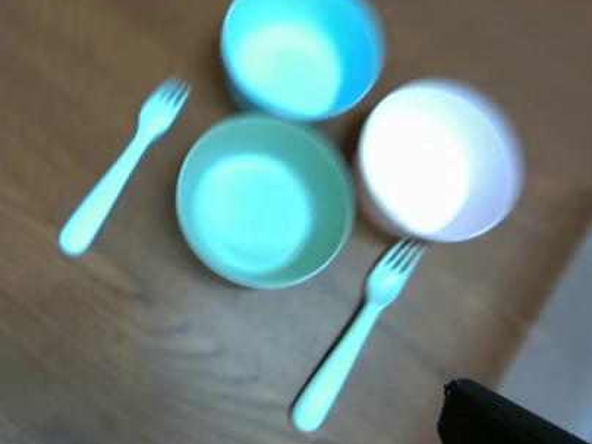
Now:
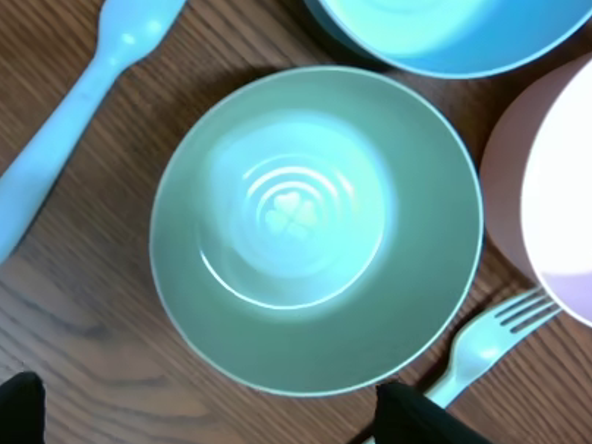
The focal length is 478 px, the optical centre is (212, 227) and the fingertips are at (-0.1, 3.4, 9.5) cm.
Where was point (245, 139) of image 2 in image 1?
[218, 168]
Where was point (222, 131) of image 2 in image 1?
[204, 164]
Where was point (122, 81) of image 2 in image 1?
[149, 151]
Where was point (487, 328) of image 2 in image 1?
[384, 273]
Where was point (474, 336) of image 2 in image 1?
[377, 279]
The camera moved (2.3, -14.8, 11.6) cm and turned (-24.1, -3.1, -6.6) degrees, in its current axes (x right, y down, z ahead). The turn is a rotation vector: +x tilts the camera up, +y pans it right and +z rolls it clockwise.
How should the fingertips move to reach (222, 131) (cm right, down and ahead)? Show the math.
Same point in image 1: (204, 164)
Lens distortion: small
Without the rotation = (204, 164) rotated by (24.1, 3.1, 6.6) degrees = (253, -66)
Shift in y = -66 - 131 = -197 px
Pixels from centre = -66 - 227 = -293 px
Depth = (focal length * move down - pixels from centre * move ahead) / shift = (478 * (-14.8) - (-293) * 11.6) / (-197) = (-7074.4 - (-3398.8)) / (-197) = -3675.6 / (-197) = 18.7 cm
Right of the camera = (x - centre x) * depth / focal length = (222 - 212) * 18.7 / 478 = 0.4 cm
Down from the camera = (y - centre y) * depth / focal length = (131 - 227) * 18.7 / 478 = -3.8 cm
Offset = (right, down, depth) - fingertips = (0.4, -3.8, 18.7) - (-0.1, 3.4, 9.5) = (0.5, -7.2, 9.2) cm
Would closing now pinch that exact spot? no
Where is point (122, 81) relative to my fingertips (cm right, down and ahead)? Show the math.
Same point in image 1: (149, 151)
Lens distortion: small
Without the rotation = (149, 151) rotated by (24.1, 3.1, 6.6) degrees = (190, -90)
Shift in y = -90 - 81 = -171 px
Pixels from centre = -90 - 227 = -317 px
Depth = (focal length * move down - pixels from centre * move ahead) / shift = (478 * (-14.8) - (-317) * 11.6) / (-171) = (-7074.4 - (-3677.2)) / (-171) = -3397.2 / (-171) = 19.9 cm
Right of the camera = (x - centre x) * depth / focal length = (122 - 212) * 19.9 / 478 = -3.7 cm
Down from the camera = (y - centre y) * depth / focal length = (81 - 227) * 19.9 / 478 = -6.1 cm
Offset = (right, down, depth) - fingertips = (-3.7, -6.1, 19.9) - (-0.1, 3.4, 9.5) = (-3.6, -9.5, 10.4) cm
Would closing now pinch that exact spot? no
